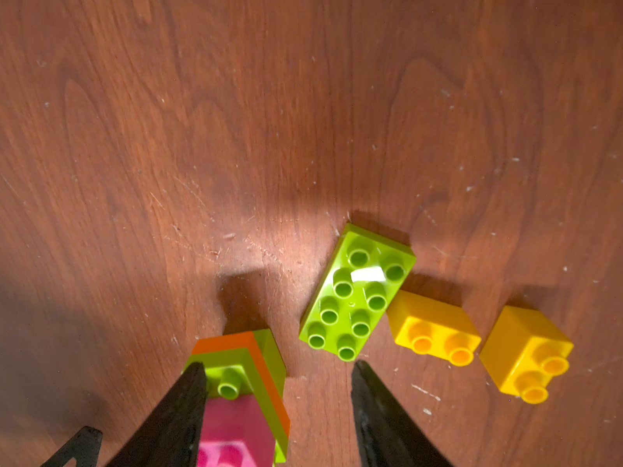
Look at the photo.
If someone looks at this photo as it is, which side, right or left, should they search for the yellow brick at [434, 327]?
Answer: right
Which direction, right or left as seen by the camera, moves the yellow brick at [434, 327] horizontally farther from the half-built carrot?
Answer: right
A person stands across from the camera looking straight at it. To that person, is the loose lime green brick at [358, 291] on the left or right side of the half-built carrot?
Answer: left
